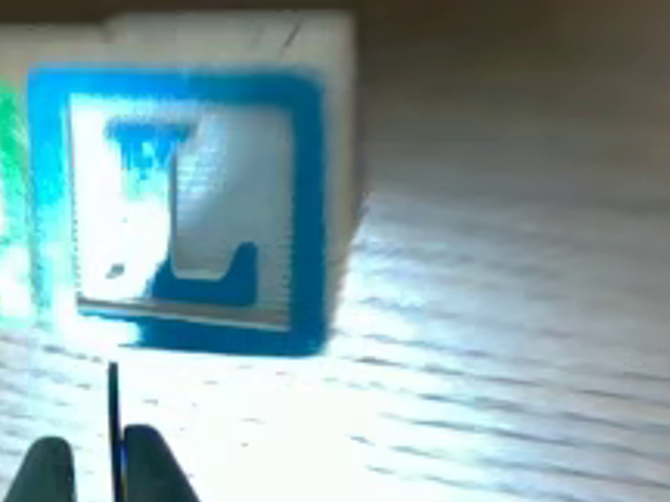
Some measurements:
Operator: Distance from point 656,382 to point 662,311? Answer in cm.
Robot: 0.9 centimetres.
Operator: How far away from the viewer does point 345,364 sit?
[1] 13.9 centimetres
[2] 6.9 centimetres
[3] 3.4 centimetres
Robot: 1
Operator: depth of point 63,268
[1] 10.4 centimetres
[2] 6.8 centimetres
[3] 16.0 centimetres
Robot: 1
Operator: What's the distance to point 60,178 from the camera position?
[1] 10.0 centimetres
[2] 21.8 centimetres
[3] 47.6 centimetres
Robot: 1
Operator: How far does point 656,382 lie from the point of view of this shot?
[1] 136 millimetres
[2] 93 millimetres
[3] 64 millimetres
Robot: 1
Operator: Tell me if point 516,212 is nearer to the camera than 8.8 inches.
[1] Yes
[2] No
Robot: 1
